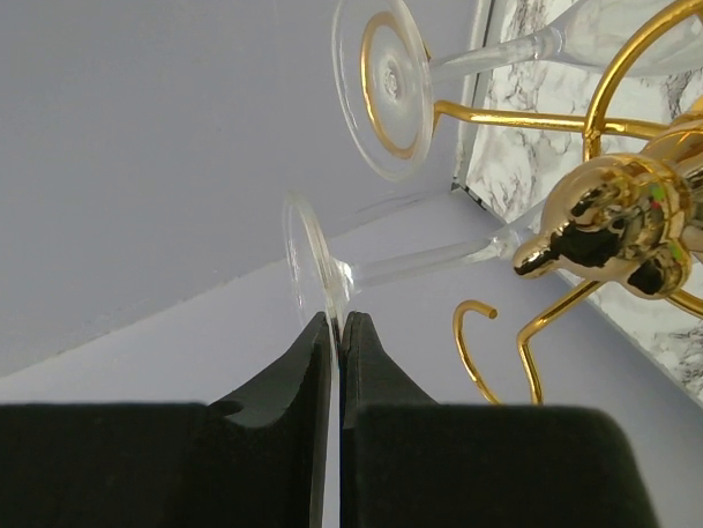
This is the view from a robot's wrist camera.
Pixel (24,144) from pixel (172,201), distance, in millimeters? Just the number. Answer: 139
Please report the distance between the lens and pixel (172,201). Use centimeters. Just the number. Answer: 49.2
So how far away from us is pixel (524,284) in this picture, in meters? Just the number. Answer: 0.585
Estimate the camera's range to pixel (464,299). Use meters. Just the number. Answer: 0.573
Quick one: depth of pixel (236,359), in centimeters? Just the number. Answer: 52.8
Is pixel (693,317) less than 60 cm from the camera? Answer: Yes
